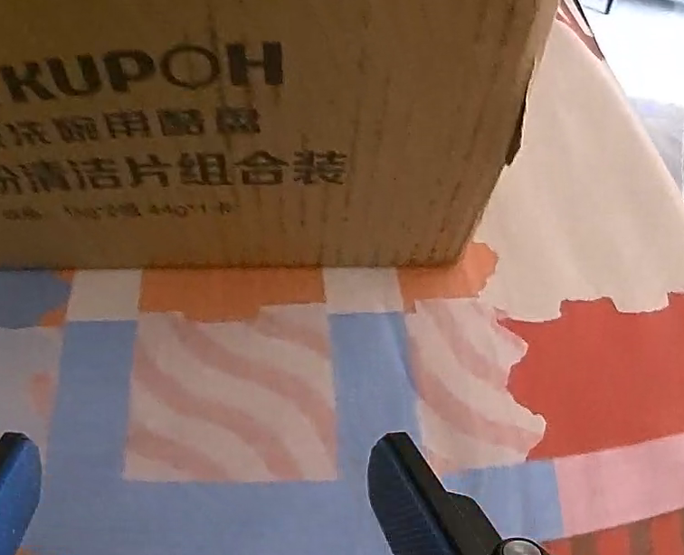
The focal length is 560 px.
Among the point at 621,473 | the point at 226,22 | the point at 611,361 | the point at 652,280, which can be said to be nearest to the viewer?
the point at 226,22

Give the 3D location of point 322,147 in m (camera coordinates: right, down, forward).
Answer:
(-0.004, -0.032, 0.136)

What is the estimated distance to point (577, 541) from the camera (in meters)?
0.14

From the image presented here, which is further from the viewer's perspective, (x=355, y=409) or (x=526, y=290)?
(x=526, y=290)

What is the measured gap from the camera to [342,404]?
6.38 inches

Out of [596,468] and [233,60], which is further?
[596,468]

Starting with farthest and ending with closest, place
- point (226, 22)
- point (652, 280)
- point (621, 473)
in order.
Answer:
point (652, 280)
point (621, 473)
point (226, 22)

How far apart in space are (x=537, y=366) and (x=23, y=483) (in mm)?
152

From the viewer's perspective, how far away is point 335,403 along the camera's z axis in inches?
6.39

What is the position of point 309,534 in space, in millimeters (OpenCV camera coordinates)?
(-6, 69, 140)

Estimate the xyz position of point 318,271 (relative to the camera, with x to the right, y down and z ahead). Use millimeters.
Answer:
(-8, -2, 187)

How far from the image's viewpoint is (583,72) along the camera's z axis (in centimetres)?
27.2

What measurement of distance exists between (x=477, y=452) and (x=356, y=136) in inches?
3.77

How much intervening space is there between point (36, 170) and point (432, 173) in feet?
0.35

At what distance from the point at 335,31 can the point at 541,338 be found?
0.12 m

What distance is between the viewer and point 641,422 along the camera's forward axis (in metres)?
0.17

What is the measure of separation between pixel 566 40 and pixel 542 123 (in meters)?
0.09

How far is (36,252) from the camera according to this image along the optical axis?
0.548 feet

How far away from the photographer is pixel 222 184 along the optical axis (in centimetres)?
14.5

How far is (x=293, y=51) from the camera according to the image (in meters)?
0.11

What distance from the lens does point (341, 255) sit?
7.10 inches

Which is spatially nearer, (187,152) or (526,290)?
(187,152)
